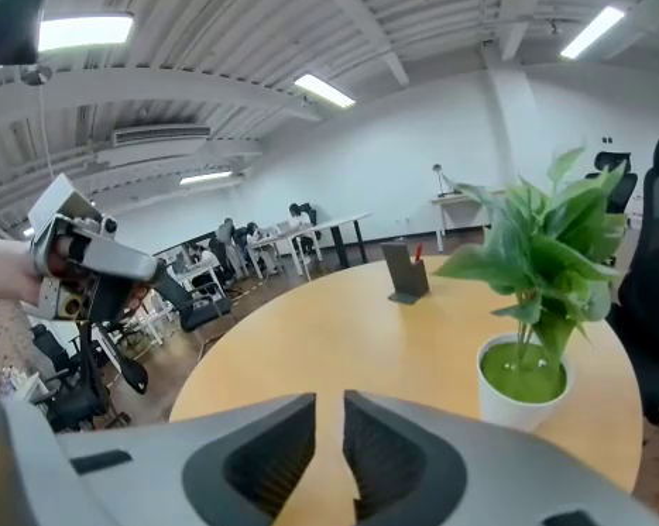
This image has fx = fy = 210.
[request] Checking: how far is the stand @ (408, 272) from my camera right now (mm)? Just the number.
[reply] 520
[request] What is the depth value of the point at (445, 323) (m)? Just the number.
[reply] 0.410
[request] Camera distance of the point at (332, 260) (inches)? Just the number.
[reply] 166.0
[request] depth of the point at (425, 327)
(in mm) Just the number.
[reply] 418
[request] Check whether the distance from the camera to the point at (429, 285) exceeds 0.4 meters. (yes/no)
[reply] yes
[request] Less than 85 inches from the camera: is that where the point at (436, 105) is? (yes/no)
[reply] no
